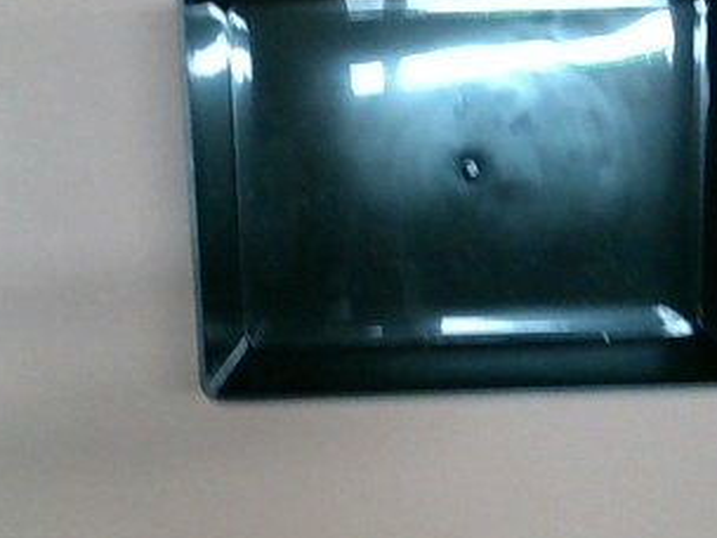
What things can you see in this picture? a dark plastic tray on a pale surface
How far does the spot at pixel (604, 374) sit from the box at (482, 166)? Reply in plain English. The box at (482, 166) and the spot at pixel (604, 374) sit about 15.1 cm from each other.
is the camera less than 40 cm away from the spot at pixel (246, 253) no
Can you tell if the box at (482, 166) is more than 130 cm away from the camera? no
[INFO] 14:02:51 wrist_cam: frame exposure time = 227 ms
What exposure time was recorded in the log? 227 ms
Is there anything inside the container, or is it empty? The container looks empty.
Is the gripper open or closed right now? can't tell, no gripper in view
